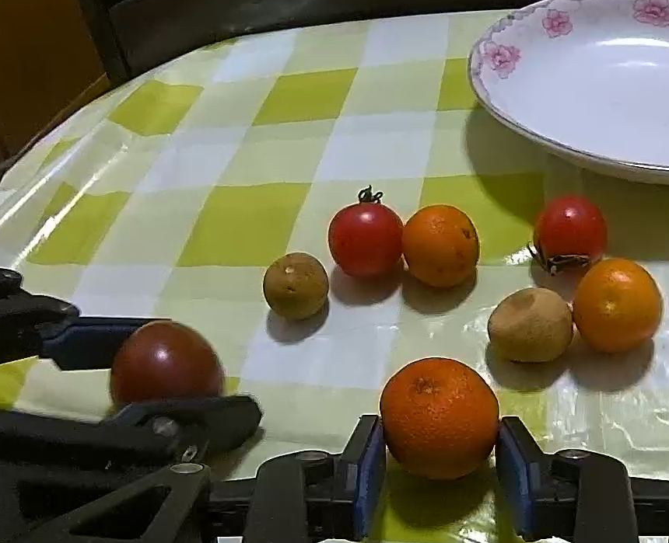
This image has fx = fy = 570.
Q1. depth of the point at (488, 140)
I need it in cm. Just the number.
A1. 27.4

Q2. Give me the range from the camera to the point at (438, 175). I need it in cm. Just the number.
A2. 26.6

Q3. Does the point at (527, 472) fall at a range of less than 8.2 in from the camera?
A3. yes

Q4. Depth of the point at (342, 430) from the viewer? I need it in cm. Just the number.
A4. 18.9

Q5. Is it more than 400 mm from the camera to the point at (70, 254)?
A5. no

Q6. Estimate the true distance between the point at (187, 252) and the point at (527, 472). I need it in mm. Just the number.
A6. 209

